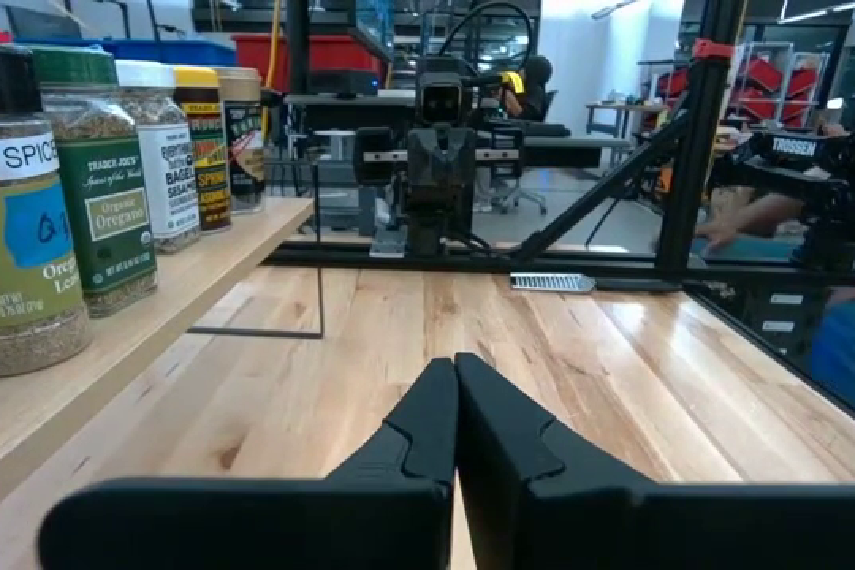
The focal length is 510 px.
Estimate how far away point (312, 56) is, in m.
1.214
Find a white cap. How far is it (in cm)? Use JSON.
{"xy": [141, 73], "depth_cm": 27.6}
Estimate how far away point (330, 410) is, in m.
0.421
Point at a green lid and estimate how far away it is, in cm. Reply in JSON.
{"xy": [67, 65], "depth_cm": 19.4}
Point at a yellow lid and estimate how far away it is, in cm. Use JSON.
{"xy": [193, 76], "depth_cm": 32.4}
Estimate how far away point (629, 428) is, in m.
0.411
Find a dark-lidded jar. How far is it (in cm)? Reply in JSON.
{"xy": [92, 121], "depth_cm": 20.5}
